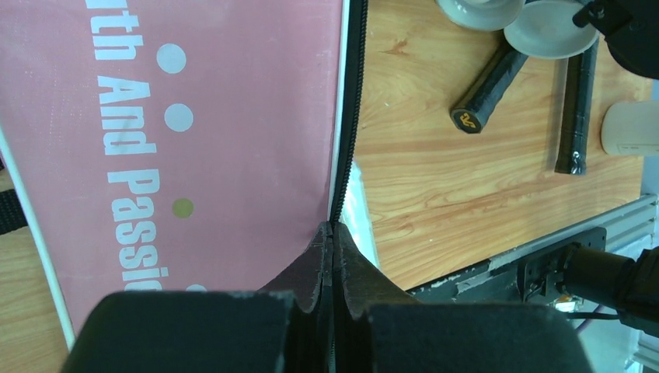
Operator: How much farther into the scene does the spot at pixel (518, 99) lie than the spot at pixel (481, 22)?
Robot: Roughly 7.2 cm
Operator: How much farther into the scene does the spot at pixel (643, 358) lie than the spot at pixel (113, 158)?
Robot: Roughly 44.9 cm
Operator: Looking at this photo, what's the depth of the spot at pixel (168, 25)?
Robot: Roughly 16.6 cm
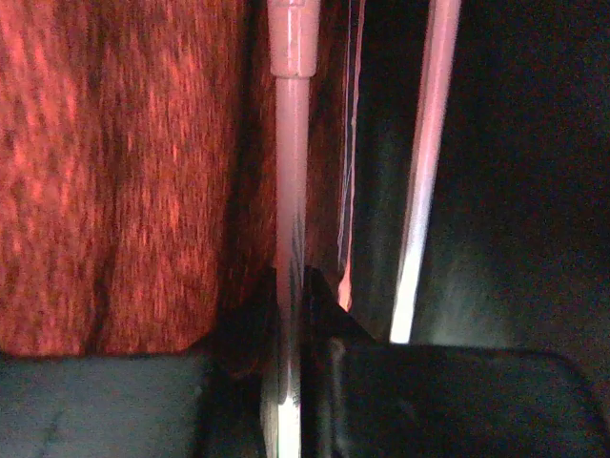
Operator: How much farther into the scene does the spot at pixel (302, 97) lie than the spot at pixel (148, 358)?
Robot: Roughly 6.2 cm
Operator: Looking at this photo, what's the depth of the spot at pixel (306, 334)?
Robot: Roughly 8.5 cm
